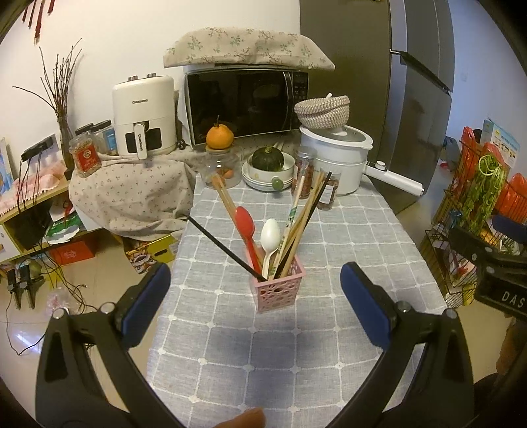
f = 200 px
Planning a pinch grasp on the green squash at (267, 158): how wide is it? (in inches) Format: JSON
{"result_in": 3.8}
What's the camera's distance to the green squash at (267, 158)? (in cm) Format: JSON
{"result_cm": 58.8}
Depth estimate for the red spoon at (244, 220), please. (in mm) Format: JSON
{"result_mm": 272}
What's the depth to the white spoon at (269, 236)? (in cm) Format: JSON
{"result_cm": 30.6}
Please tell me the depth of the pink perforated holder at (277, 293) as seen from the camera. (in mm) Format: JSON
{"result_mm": 290}
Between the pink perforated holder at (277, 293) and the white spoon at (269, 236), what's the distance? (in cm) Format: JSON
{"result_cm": 8.9}
